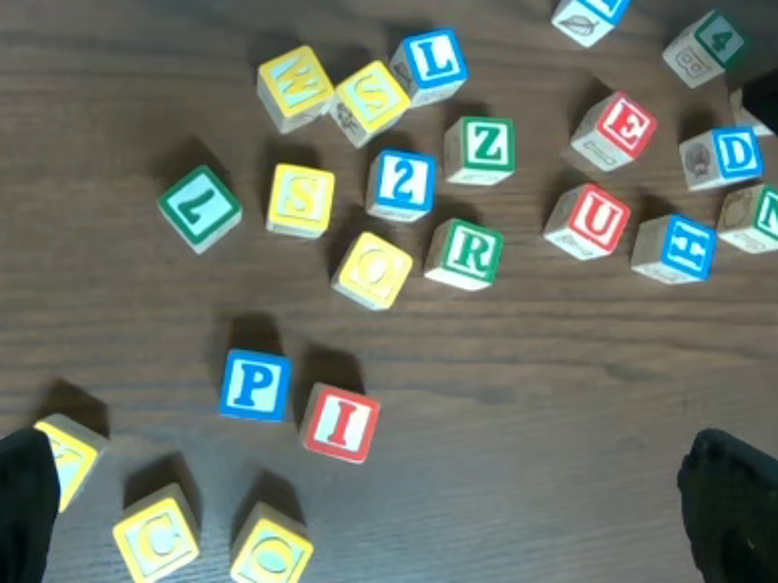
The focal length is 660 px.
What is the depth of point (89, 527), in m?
0.314
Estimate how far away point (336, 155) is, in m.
0.366
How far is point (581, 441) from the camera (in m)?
0.369
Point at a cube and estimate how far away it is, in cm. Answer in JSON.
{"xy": [592, 7], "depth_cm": 37.9}
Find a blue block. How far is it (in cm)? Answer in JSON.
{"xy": [258, 370], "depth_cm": 31.1}
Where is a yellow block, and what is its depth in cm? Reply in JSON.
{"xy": [153, 535], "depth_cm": 29.1}
